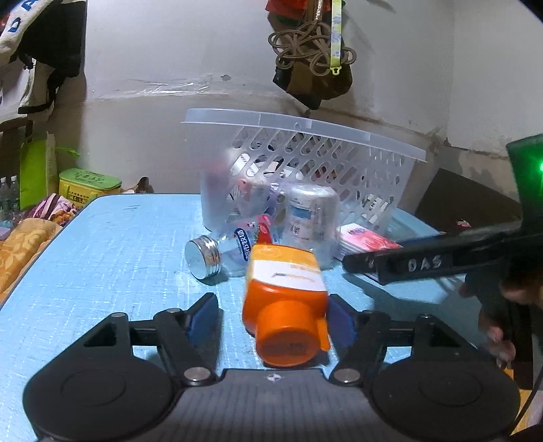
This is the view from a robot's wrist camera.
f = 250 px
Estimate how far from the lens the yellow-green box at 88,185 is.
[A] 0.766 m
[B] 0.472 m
A
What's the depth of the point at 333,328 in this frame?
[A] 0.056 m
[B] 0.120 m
B
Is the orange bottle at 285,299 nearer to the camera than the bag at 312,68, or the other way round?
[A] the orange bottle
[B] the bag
A
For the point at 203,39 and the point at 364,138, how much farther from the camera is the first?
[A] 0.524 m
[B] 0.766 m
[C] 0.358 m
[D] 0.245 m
A
